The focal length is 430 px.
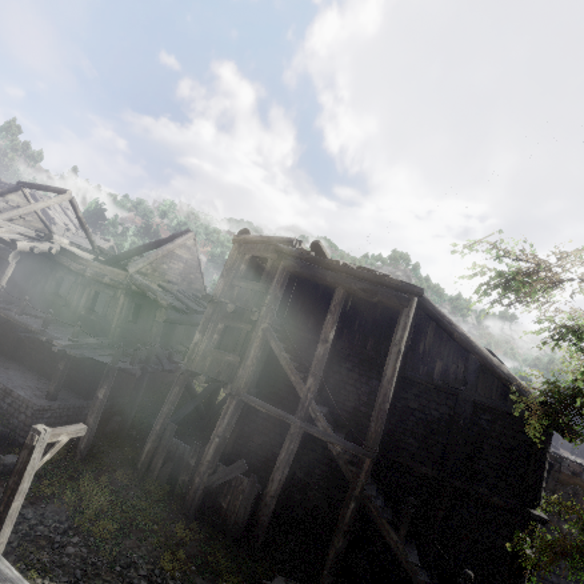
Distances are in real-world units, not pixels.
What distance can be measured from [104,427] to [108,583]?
7203 millimetres

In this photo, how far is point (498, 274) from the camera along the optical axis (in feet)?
28.0

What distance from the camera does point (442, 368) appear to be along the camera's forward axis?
54.0ft

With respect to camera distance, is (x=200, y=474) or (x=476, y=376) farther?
(x=476, y=376)

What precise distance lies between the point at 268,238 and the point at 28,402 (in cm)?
1056

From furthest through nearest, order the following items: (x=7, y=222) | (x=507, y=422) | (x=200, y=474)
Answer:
(x=7, y=222)
(x=507, y=422)
(x=200, y=474)

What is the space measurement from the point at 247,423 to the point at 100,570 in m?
7.08

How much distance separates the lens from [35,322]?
16.6 meters

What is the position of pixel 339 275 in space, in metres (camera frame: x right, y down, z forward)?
(1.62, -0.62, 15.44)

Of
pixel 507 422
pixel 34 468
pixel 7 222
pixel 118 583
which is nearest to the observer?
pixel 34 468

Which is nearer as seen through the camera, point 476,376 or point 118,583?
point 118,583

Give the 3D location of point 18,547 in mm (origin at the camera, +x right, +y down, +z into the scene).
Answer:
(-7134, 6634, 10788)

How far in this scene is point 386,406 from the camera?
14.4 metres

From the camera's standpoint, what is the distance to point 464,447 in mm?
15797

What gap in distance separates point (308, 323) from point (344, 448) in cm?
503

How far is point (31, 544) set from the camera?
1084cm

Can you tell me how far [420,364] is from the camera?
16.6m

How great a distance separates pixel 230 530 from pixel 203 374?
16.5 feet

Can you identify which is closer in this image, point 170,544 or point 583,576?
point 583,576

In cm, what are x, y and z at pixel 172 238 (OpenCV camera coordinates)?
(-645, -292, 2222)

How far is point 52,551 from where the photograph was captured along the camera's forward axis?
11.1 m

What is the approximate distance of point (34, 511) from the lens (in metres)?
12.1

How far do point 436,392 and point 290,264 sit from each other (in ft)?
22.7
